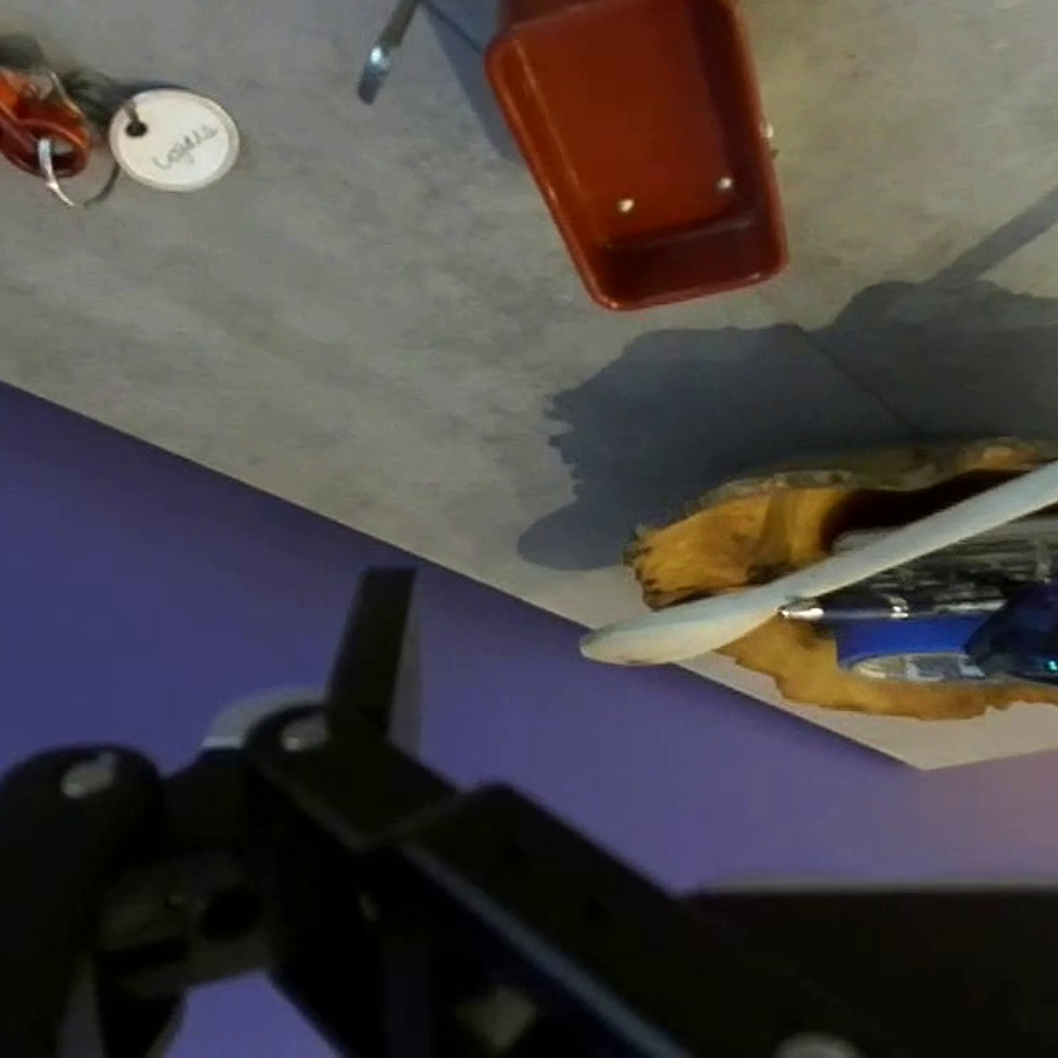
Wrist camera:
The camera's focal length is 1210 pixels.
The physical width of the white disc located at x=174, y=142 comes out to thirty-one millimetres.
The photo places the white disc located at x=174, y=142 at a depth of three hundred nine millimetres.
